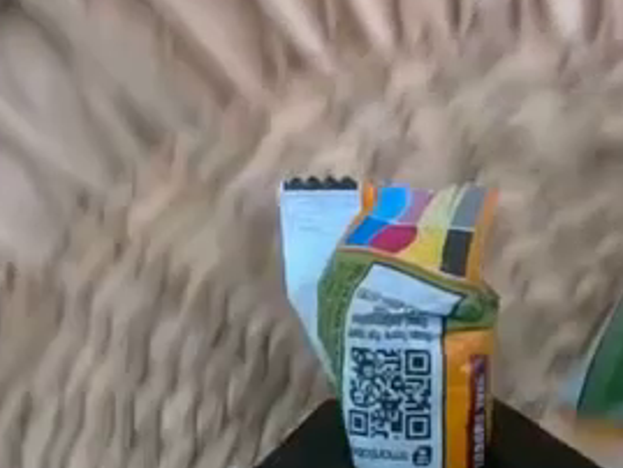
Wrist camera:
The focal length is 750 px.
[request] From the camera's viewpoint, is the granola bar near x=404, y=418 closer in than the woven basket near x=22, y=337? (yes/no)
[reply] yes
